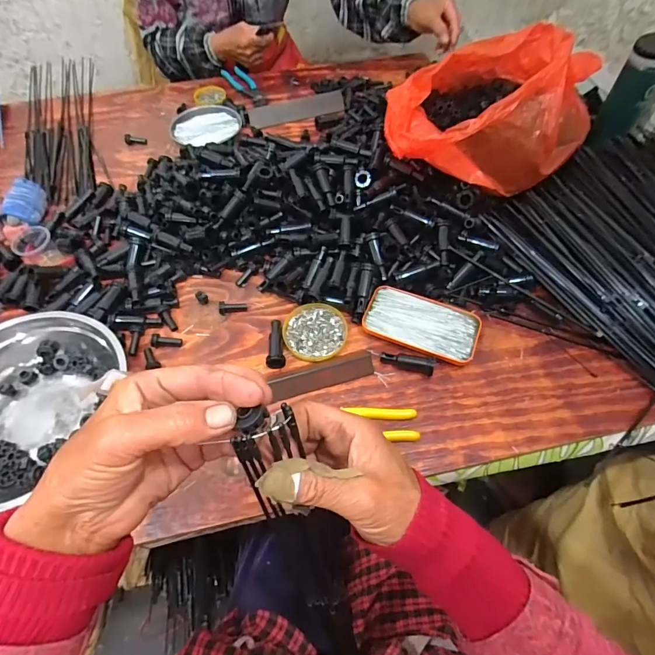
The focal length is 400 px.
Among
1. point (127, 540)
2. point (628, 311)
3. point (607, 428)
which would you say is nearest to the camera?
point (127, 540)

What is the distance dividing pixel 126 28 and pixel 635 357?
181.9 cm

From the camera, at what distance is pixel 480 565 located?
253mm

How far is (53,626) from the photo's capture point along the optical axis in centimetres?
22.0

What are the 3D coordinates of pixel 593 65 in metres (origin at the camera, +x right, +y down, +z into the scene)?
(0.371, -0.366, 0.560)

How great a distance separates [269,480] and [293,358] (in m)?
0.294

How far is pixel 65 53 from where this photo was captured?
4.882 ft

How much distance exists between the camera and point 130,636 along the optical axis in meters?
0.975

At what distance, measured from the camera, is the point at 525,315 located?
0.548m

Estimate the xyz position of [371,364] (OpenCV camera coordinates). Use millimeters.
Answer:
(55, 47, 504)

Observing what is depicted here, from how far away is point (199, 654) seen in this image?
1.353ft

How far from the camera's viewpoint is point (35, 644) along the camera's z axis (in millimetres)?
217

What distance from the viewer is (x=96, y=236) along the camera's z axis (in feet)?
2.056

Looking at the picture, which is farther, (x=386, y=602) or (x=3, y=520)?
(x=386, y=602)

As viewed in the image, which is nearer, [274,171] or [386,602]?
[386,602]

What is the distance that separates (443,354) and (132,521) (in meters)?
0.381

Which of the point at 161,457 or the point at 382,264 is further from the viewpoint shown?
the point at 382,264

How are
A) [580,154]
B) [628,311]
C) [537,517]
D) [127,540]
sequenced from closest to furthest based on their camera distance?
[127,540]
[628,311]
[580,154]
[537,517]

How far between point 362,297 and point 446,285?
0.400ft

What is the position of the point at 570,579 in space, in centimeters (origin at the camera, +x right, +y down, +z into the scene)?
(41.8, 43.4, 69.2)

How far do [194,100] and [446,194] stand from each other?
59.3 cm

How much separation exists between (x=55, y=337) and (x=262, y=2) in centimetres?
97.8

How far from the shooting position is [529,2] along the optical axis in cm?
92.9
